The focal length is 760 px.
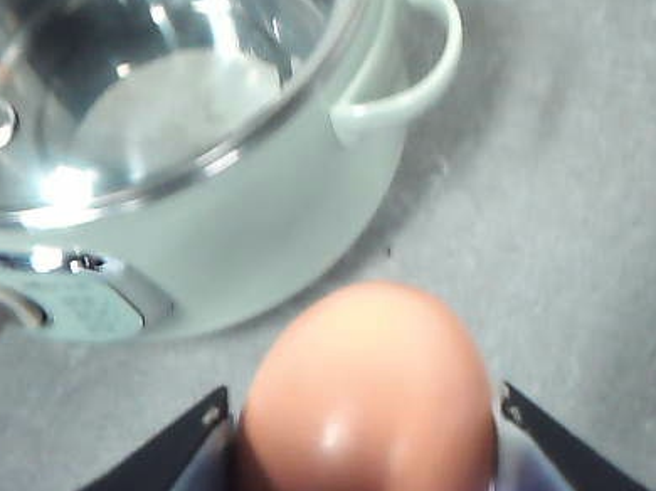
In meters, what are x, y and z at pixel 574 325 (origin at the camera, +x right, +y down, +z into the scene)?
(0.116, 0.038, 0.352)

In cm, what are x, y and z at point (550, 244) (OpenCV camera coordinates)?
(11.1, 0.0, 37.2)

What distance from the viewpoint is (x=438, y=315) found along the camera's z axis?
0.403 ft

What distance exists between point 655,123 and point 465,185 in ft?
0.344

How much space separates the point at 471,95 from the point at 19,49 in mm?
244

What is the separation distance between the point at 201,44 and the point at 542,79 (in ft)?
0.624

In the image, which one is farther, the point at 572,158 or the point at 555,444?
the point at 572,158

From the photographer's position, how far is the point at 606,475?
97 millimetres

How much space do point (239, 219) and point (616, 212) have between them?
19.8 centimetres

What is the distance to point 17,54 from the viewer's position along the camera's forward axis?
0.414 metres

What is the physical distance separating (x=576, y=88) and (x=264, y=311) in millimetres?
211

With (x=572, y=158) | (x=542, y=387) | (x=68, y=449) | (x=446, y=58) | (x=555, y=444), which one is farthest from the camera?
(x=572, y=158)

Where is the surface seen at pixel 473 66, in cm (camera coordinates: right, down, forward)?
(8.3, -10.2, 42.9)

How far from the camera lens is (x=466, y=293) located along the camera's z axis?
0.369 m

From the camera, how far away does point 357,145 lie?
0.306m

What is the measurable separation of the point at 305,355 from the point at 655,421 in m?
0.264

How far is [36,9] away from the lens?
0.412 meters

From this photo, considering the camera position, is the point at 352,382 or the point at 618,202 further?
the point at 618,202

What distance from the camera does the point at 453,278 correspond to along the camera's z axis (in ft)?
1.225

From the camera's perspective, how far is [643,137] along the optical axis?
1.282ft

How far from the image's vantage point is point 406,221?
1.286 feet

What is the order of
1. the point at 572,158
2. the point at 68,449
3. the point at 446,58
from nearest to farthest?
1. the point at 446,58
2. the point at 68,449
3. the point at 572,158

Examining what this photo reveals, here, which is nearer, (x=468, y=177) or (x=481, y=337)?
(x=481, y=337)
